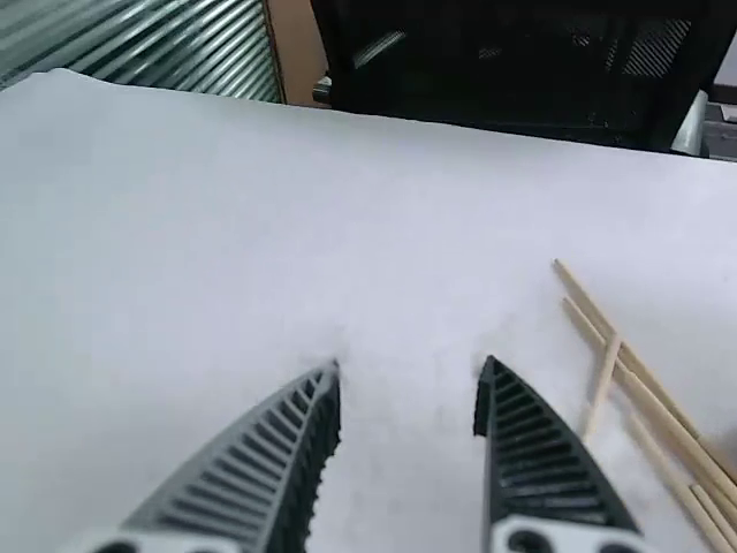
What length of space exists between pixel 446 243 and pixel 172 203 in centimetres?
17.1

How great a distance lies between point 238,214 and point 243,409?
0.128 metres

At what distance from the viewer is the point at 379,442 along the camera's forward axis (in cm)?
23.4

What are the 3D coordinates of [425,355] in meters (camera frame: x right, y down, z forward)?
(0.035, 0.043, 0.262)

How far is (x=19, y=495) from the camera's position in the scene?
0.216 metres

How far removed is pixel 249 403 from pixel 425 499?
0.089m

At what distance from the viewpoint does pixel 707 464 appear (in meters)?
0.228

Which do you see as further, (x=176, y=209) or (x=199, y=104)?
(x=199, y=104)

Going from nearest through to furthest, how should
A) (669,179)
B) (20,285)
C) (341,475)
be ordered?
(341,475)
(20,285)
(669,179)

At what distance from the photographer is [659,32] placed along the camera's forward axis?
487 millimetres

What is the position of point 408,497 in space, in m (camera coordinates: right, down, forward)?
(0.022, 0.095, 0.220)

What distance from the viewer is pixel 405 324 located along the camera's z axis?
0.273 metres

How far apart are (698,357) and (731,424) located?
3.5cm

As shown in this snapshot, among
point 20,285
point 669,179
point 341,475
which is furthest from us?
point 669,179

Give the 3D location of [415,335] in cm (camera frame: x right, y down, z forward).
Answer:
(3.0, 3.4, 26.9)

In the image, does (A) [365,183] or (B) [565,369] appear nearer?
(B) [565,369]

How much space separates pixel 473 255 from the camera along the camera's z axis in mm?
305

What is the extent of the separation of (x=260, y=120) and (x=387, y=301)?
185mm

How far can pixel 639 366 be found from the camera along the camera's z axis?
0.845ft

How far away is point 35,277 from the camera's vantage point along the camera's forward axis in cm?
28.8

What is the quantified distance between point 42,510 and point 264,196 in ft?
0.659

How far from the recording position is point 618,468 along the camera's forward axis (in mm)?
230

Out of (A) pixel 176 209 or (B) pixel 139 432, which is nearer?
(B) pixel 139 432
